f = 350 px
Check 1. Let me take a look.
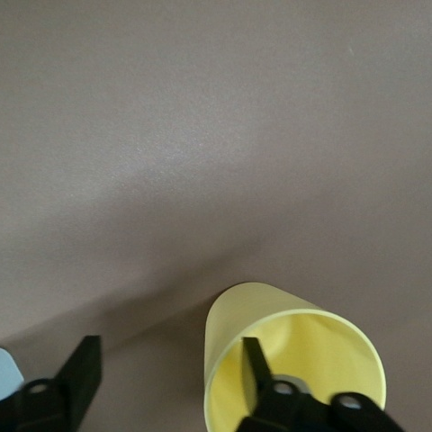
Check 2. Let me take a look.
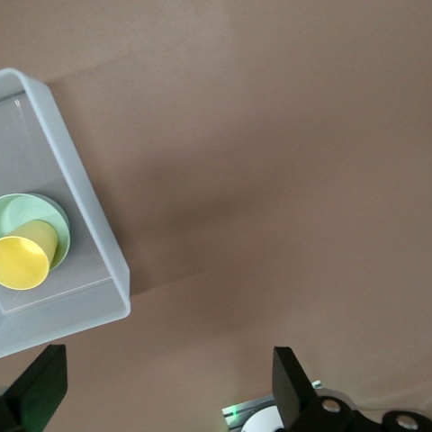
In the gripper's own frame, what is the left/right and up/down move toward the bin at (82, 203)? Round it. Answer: left 5 inches and up 2 inches
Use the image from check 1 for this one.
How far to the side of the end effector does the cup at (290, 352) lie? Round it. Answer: right 3 inches
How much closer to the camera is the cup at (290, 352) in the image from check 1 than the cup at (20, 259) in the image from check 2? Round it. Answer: 10 inches
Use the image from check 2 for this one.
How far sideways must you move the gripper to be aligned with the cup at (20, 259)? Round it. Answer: left 9 inches
